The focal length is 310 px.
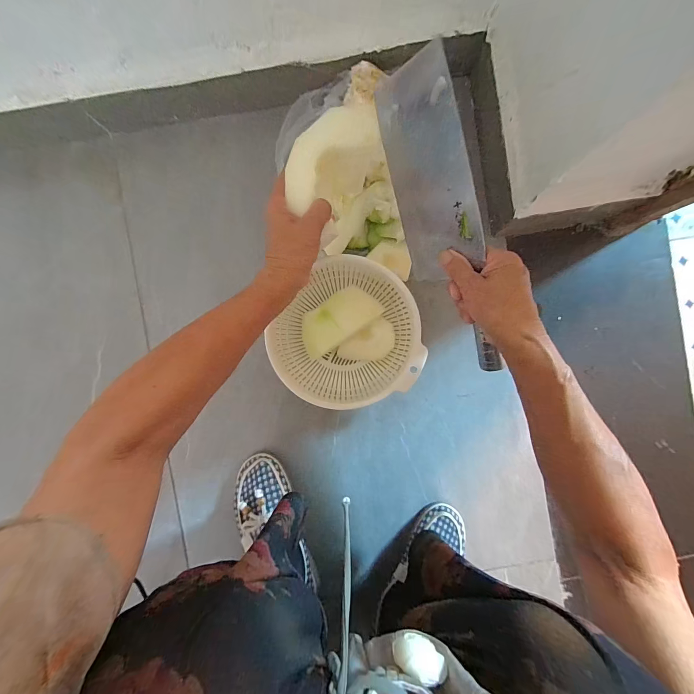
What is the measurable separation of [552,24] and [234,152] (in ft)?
1.51

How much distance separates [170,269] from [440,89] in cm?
46.0

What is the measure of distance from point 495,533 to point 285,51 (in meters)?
0.80

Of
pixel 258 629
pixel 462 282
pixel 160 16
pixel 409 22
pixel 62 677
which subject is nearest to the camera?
pixel 62 677

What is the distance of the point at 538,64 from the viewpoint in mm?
402

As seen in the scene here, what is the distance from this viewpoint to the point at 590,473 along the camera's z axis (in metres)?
0.28

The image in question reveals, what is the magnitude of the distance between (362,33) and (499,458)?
65.7 centimetres

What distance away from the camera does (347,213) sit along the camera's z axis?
47.4cm

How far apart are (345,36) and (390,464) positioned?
626 millimetres

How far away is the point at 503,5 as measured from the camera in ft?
1.36

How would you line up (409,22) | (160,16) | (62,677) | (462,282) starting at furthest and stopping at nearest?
(409,22)
(160,16)
(462,282)
(62,677)

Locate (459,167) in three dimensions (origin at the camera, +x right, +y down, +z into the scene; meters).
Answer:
(0.110, -0.175, 0.307)

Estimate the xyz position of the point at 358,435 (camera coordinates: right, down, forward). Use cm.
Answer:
(1.9, 14.6, 51.7)

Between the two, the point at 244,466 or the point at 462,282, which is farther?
the point at 244,466

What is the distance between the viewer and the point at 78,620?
5.14 inches

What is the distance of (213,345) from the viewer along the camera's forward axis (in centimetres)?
28.8

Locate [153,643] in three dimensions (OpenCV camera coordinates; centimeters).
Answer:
(-8.3, 12.7, 13.5)

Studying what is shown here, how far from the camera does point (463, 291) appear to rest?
0.33 m

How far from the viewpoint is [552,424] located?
0.30 m

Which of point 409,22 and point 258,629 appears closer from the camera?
point 258,629

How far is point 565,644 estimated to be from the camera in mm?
168

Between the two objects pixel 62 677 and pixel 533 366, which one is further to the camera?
pixel 533 366

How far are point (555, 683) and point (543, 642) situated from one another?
0.02 metres
